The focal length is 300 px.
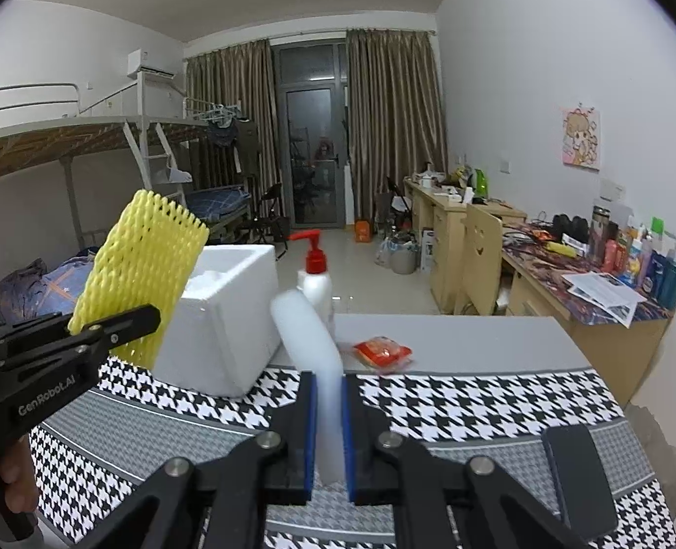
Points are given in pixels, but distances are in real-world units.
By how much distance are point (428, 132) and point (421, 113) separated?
0.257 metres

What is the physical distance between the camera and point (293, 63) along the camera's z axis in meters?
3.259

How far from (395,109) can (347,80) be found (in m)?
0.697

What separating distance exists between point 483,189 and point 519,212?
0.707 meters

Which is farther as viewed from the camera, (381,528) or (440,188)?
(440,188)

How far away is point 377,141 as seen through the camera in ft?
11.293

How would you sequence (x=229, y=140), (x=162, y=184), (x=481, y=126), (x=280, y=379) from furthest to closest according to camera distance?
(x=229, y=140) → (x=481, y=126) → (x=162, y=184) → (x=280, y=379)

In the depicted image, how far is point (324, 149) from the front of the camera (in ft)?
12.194

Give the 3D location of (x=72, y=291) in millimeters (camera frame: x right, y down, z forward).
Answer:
(-1210, 39, 979)

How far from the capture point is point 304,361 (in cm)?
13.2

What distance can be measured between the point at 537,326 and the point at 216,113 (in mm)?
3332

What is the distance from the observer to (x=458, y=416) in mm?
323

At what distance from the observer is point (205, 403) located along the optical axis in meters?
0.353

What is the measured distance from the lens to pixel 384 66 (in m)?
3.056

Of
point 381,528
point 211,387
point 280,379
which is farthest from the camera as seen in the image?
point 280,379

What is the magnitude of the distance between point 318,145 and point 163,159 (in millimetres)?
2321

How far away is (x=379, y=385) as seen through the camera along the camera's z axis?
1.265 ft

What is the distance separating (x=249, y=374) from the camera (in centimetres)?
37.5

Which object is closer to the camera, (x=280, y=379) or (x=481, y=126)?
(x=280, y=379)

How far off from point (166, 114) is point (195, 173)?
99.4 cm

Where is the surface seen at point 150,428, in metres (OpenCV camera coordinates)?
(-0.245, 0.196, 0.300)

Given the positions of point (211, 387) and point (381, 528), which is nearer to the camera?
point (381, 528)

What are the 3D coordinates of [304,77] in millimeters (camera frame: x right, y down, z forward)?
(-416, -2620, 3348)
